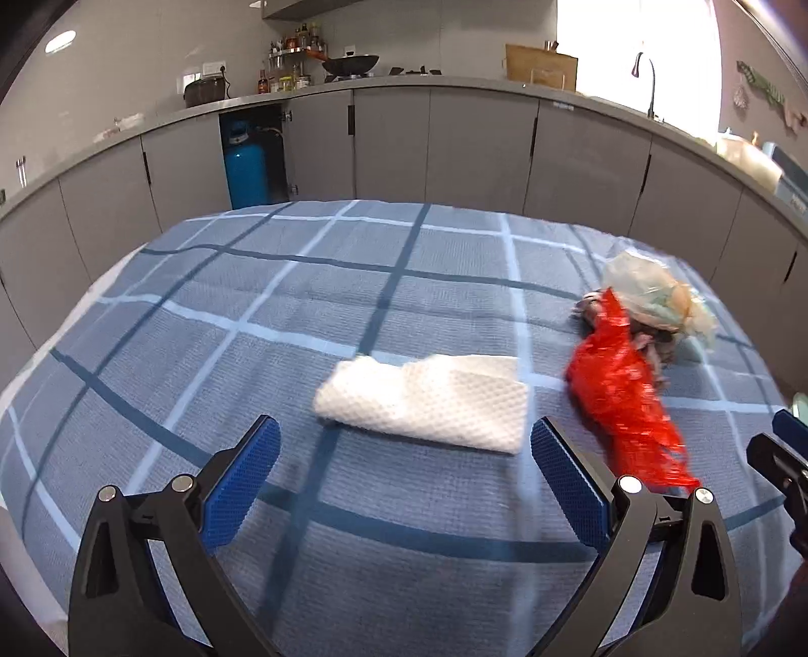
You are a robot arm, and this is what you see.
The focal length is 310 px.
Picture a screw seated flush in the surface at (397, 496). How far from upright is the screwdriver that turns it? 0 degrees.
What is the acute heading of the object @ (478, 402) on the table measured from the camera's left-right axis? 11 degrees.
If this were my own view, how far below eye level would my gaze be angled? 42 degrees.
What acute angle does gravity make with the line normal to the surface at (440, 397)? 12 degrees.
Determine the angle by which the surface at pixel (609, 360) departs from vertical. 57 degrees.
